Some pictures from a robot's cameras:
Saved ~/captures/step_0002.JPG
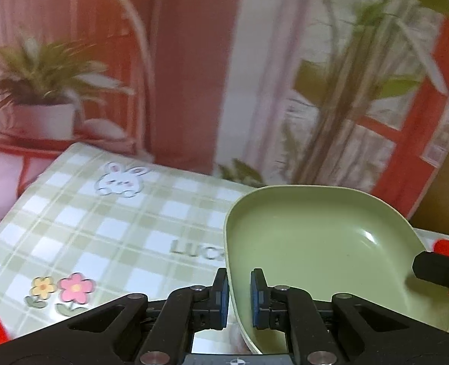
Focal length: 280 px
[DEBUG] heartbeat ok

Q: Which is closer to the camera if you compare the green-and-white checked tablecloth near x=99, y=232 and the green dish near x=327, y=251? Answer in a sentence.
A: That would be the green dish.
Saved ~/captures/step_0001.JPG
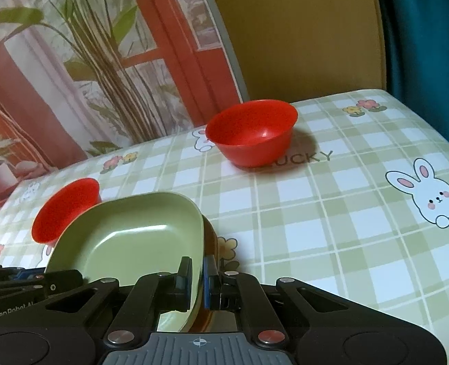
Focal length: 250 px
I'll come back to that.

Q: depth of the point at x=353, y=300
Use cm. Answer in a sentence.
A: It's roughly 16.5 cm from the lens.
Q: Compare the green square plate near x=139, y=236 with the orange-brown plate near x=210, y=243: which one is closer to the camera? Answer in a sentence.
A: It's the orange-brown plate.
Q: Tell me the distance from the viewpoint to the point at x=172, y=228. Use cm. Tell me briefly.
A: 20.5 cm from the camera.
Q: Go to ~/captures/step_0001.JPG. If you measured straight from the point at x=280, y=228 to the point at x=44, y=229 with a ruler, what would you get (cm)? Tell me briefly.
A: About 30.6 cm.
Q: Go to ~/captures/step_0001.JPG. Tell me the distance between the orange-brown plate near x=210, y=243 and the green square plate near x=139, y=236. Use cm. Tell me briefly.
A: Just about 7.7 cm.
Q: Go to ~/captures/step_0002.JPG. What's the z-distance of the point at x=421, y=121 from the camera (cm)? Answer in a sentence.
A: It's about 36.5 cm away.
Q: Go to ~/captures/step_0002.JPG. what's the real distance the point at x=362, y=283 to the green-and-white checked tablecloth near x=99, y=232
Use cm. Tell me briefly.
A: About 29.6 cm.
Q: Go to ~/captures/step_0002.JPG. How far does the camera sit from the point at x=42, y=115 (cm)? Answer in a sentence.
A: It's roughly 43.9 cm from the lens.
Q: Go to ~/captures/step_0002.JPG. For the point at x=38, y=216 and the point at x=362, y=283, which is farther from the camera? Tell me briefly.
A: The point at x=38, y=216, I'd say.
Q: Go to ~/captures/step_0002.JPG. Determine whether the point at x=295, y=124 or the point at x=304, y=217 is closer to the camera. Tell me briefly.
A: The point at x=304, y=217, by the look of it.
